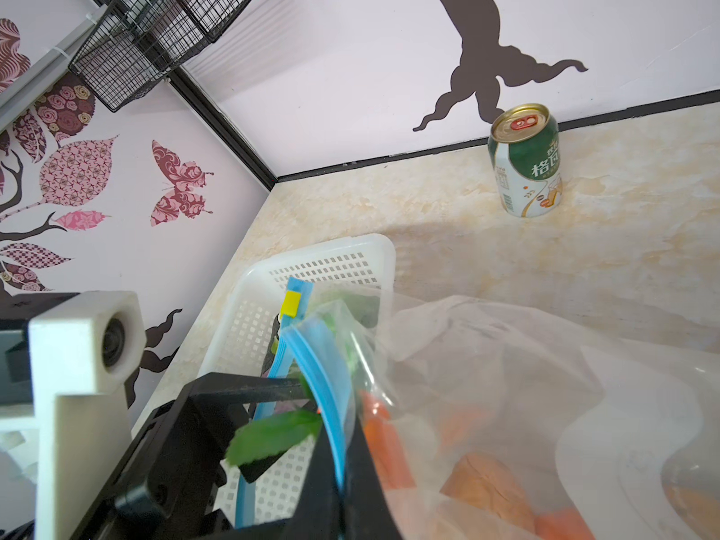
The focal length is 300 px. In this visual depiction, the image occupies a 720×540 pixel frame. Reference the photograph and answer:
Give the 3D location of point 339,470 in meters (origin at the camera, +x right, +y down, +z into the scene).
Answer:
(-0.005, 0.043, 0.072)

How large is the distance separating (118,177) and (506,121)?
69.9 cm

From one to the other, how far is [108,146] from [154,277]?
0.265 meters

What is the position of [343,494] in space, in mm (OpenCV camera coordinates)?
(-4, 46, 69)

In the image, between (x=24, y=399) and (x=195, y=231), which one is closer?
(x=24, y=399)

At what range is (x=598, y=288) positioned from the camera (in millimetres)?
316

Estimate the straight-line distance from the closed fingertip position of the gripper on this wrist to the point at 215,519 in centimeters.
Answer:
11.1

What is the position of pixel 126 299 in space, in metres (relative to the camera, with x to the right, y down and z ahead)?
(-0.094, 0.011, 0.116)

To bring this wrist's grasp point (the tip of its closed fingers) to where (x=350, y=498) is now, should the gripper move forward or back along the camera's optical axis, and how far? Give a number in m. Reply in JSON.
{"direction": "back", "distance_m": 0.031}

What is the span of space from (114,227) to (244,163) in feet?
1.096

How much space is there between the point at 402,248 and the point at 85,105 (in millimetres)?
645

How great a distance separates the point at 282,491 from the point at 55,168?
0.637 meters

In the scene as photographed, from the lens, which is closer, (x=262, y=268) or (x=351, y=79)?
(x=262, y=268)

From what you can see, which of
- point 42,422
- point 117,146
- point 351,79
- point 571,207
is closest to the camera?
point 42,422

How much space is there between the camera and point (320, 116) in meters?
0.619

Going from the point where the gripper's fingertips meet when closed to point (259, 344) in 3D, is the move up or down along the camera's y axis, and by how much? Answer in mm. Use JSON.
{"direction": "down", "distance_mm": 61}

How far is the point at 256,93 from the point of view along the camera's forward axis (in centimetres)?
62.8

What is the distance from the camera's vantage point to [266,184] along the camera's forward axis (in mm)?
827

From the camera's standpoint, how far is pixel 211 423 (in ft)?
0.567

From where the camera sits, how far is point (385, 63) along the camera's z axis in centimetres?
49.0

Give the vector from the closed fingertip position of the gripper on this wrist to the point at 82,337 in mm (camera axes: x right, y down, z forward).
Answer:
(-86, -25, 0)

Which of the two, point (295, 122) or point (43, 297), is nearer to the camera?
point (43, 297)

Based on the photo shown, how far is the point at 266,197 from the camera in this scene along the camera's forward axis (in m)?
0.862

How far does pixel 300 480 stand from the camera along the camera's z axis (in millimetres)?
360

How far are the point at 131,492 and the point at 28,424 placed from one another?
0.046 meters

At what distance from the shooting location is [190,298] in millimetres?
714

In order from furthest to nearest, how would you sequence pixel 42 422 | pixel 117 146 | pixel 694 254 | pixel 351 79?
pixel 117 146
pixel 351 79
pixel 694 254
pixel 42 422
